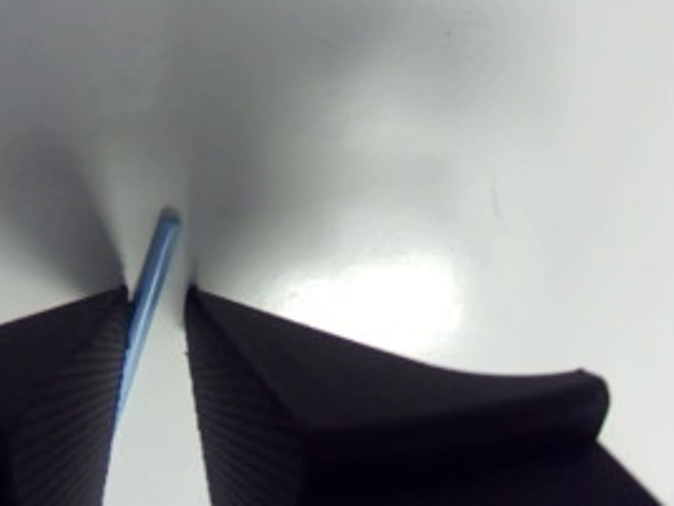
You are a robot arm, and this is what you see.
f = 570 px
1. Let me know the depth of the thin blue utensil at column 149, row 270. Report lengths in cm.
11 cm.
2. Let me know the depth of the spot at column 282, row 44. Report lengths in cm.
10 cm.
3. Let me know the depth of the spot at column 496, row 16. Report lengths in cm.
10 cm.
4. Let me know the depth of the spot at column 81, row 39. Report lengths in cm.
9 cm.
